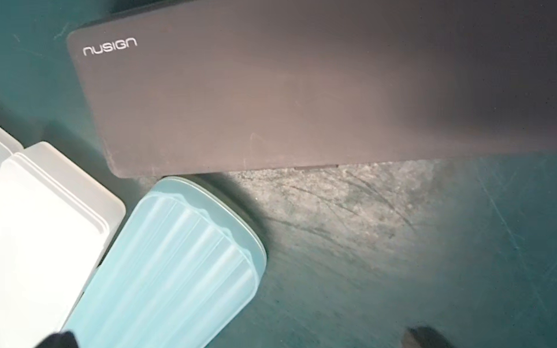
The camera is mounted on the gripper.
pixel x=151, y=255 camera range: 20.6cm
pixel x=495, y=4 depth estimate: 12.4cm
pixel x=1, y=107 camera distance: 21.0cm
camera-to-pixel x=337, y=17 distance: 13.3cm
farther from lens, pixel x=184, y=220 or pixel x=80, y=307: Pixel x=80, y=307
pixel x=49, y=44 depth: 18.7cm
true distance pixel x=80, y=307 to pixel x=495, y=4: 25.5cm
